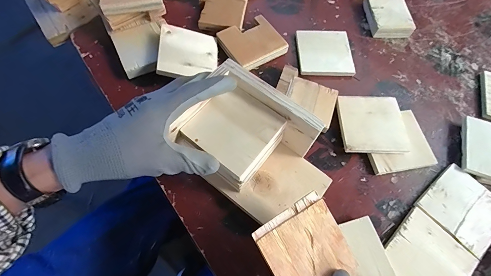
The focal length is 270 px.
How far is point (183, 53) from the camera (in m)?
0.414
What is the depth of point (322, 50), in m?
0.452
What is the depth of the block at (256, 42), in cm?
44.5
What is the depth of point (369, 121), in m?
0.385
